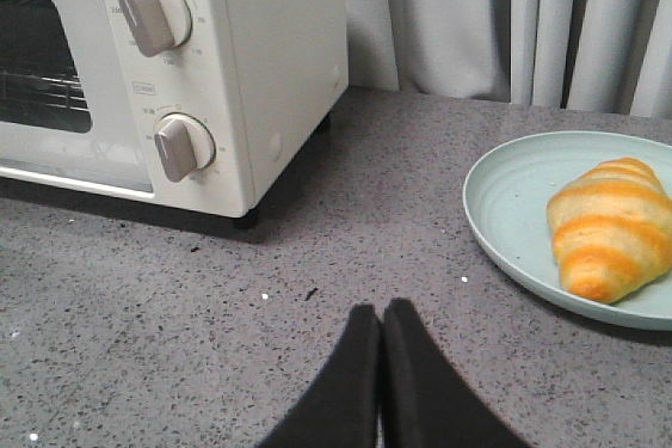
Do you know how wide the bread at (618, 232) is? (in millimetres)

74 mm

